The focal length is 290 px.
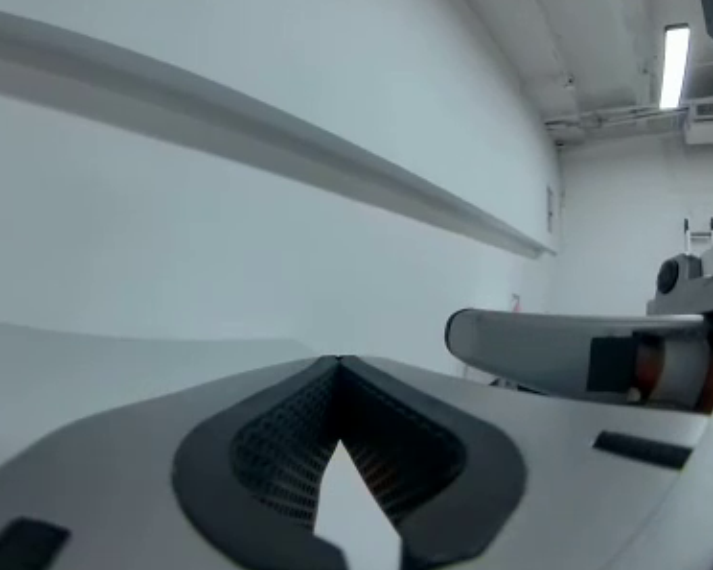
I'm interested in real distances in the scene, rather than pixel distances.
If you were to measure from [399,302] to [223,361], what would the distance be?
3.026 feet

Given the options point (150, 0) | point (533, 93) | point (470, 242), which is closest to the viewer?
point (150, 0)

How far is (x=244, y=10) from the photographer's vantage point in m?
0.593

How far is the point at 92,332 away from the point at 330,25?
1.331 meters

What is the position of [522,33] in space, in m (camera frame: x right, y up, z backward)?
(1.518, 2.069, -1.728)

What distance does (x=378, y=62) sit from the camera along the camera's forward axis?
1.009 m

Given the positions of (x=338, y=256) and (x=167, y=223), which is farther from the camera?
(x=338, y=256)

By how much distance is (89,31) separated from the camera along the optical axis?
0.355 m

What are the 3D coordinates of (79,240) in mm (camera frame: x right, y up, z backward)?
(-751, 80, -588)

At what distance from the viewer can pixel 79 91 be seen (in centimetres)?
47.2

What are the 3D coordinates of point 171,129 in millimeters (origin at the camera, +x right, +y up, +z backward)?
(-569, 453, -692)

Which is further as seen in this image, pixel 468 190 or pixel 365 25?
pixel 468 190

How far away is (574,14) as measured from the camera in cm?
148.2

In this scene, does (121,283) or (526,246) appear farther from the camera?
(526,246)

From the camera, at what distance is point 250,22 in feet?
2.025

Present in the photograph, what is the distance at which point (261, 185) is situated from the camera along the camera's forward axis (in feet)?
3.090

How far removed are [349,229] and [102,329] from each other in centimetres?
98.3

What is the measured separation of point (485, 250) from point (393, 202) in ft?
3.663

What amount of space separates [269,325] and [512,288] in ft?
7.814

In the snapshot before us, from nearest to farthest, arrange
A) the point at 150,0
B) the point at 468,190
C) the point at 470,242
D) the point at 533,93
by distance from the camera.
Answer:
the point at 150,0
the point at 468,190
the point at 470,242
the point at 533,93

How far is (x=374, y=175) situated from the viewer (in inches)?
51.17

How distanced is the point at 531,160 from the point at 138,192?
3175 millimetres

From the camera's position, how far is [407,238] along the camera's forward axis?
1.516m
